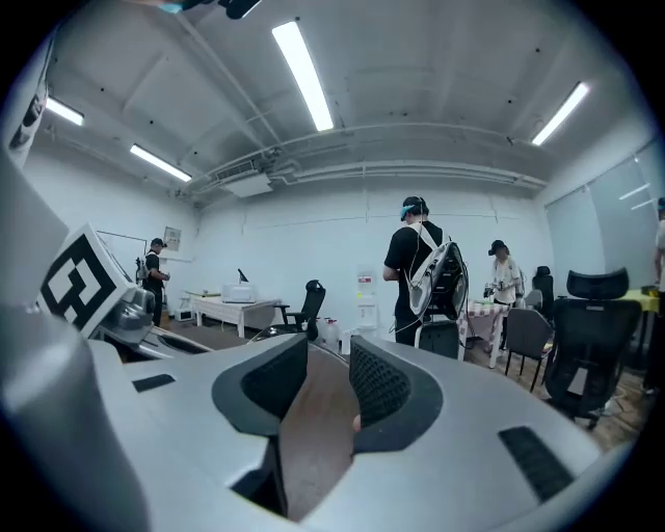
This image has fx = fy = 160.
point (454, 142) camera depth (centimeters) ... 206
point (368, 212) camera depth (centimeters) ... 254
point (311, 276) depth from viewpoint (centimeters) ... 254
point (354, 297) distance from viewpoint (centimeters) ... 233
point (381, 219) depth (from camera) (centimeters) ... 246
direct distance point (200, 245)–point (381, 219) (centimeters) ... 430
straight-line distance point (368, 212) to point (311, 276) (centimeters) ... 144
